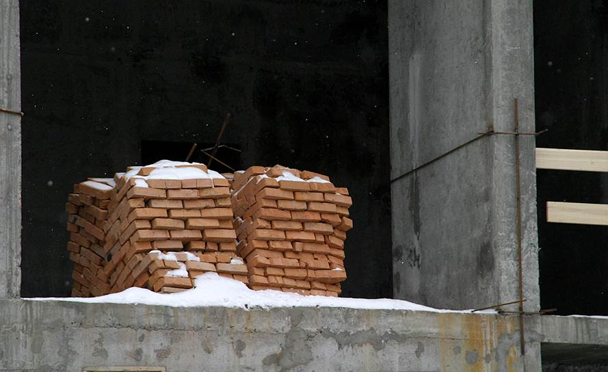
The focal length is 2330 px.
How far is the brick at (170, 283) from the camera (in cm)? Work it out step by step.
Opposite edges: (153, 285), (193, 285)
Real span ≈ 31.6 cm
Span in pixels = 193 - 153 = 40 px
Depth = focal length × real span / span in pixels = 2330 × 31.6 / 40 = 1840.7 cm
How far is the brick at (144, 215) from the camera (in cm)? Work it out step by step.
Opposite edges: (128, 215), (167, 213)
Real span ≈ 32.1 cm
Span in pixels = √((167 - 128)² + (215 - 213)²) = 39 px
Depth = focal length × real span / span in pixels = 2330 × 32.1 / 39 = 1917.8 cm
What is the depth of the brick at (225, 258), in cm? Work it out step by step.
Opposite edges: (214, 253), (234, 255)
Real span ≈ 16.8 cm
Span in pixels = √((234 - 214)² + (255 - 253)²) = 20 px
Depth = focal length × real span / span in pixels = 2330 × 16.8 / 20 = 1957.2 cm
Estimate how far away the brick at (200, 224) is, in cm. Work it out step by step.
Opposite edges: (185, 224), (219, 224)
Real span ≈ 28.1 cm
Span in pixels = 219 - 185 = 34 px
Depth = focal length × real span / span in pixels = 2330 × 28.1 / 34 = 1925.7 cm
